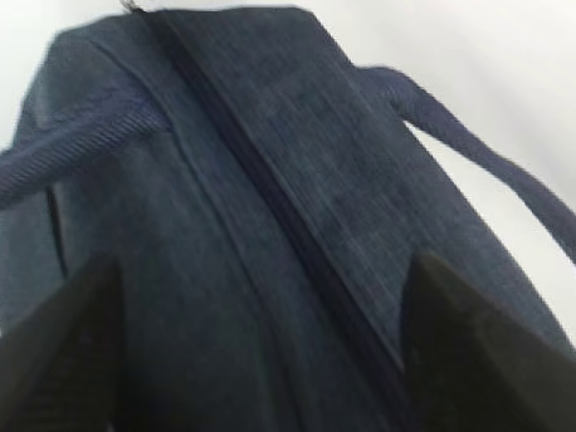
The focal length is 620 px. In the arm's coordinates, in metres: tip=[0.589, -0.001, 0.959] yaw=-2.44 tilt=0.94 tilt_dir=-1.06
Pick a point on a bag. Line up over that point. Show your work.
Bag: at (215, 152)
Where the gripper would land: (254, 306)
Offset right in the picture ≈ -0.009 m
Offset up in the picture ≈ 0.035 m
Picture right, in the arm's axes = (cos(yaw), sin(yaw)) = (cos(-2.44), sin(-2.44)) = (-0.764, -0.645)
Picture up, in the arm's axes = (-sin(yaw), cos(yaw)) = (0.645, -0.764)
Move = offset right * picture right + offset up * picture up = -0.009 * (-0.764, -0.645) + 0.035 * (0.645, -0.764) = (0.029, -0.021) m
Goal = tip + move = (0.589, -0.001) + (0.029, -0.021) = (0.618, -0.022) m
Distance to move = sqrt(0.029^2 + (-0.021)^2) = 0.036 m
Lined up before moving (within 0.02 m)? 0.036 >= 0.02, so no
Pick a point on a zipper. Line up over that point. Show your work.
Zipper: at (382, 369)
Where the gripper would land: (254, 306)
Offset right in the picture ≈ 0.026 m
Offset up in the picture ≈ -0.011 m
Picture right, in the arm's axes = (cos(yaw), sin(yaw)) = (cos(-2.44), sin(-2.44)) = (-0.764, -0.645)
Picture up, in the arm's axes = (-sin(yaw), cos(yaw)) = (0.645, -0.764)
Move = offset right * picture right + offset up * picture up = 0.026 * (-0.764, -0.645) + (-0.011) * (0.645, -0.764) = (-0.027, -0.008) m
Goal = tip + move = (0.589, -0.001) + (-0.027, -0.008) = (0.562, -0.009) m
Distance to move = sqrt((-0.027)^2 + (-0.008)^2) = 0.028 m
Lined up before moving (within 0.02 m)? 0.028 >= 0.02, so no
